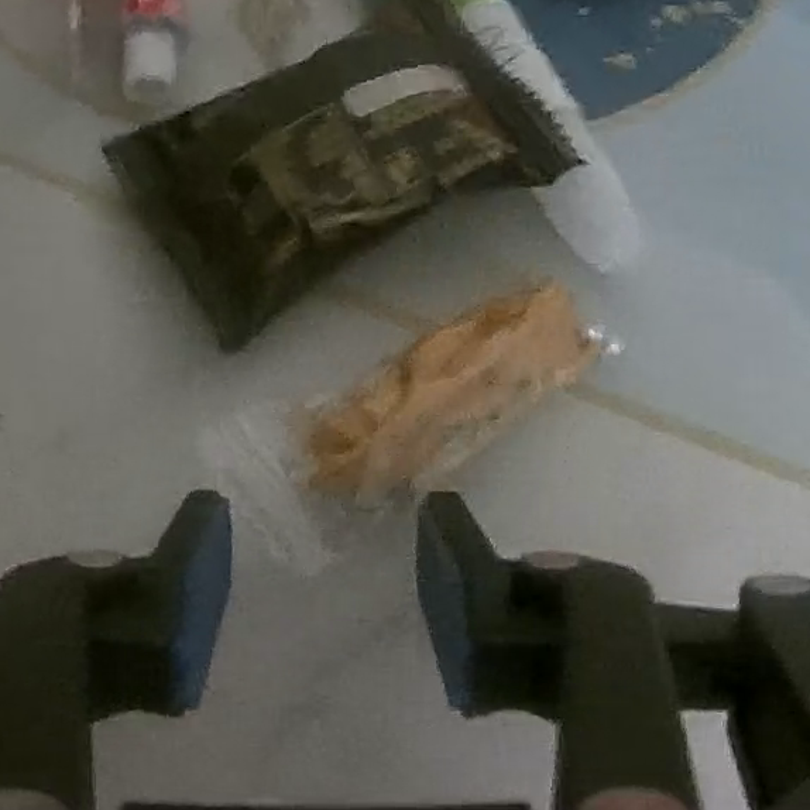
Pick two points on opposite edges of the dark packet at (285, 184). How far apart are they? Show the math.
Actual size ≈ 7.5 cm
Endpoints: (166, 248), (501, 71)
Size in the image = √((501 - 166)² + (248 - 71)²) = 379 px
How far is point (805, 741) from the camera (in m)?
0.066
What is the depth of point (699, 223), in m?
0.210
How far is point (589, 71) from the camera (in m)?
0.234
